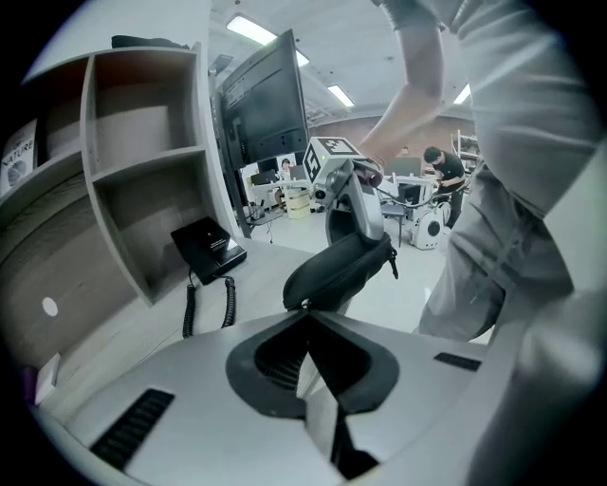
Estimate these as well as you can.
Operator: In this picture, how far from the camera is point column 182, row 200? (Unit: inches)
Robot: 12.8 inches
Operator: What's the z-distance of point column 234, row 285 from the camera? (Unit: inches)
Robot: 9.9 inches
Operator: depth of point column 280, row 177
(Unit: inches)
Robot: 110.2 inches
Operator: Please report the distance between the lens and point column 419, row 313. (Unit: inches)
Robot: 32.3 inches
